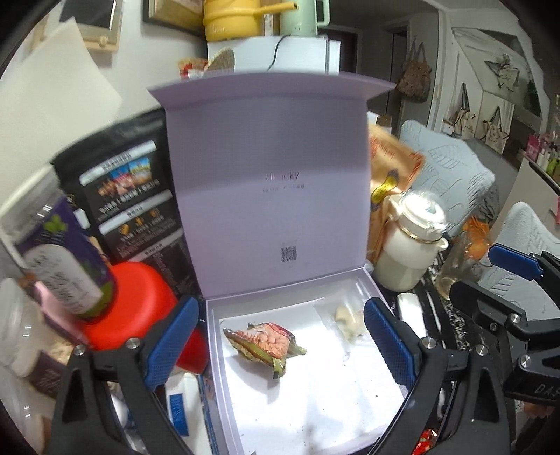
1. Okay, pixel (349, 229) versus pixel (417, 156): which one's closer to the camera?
pixel (417, 156)
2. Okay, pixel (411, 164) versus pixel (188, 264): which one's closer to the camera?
pixel (411, 164)
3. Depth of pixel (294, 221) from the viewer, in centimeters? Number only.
23.7
